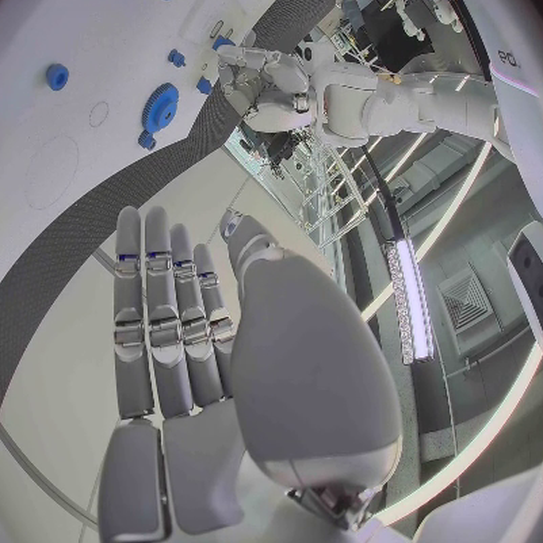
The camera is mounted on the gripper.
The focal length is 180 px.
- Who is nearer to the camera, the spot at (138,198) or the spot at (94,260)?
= spot at (138,198)
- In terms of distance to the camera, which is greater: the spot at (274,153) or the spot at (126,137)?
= spot at (274,153)
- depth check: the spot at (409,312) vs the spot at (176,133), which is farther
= spot at (409,312)
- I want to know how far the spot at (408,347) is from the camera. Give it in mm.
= 505
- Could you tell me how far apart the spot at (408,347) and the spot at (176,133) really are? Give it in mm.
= 805
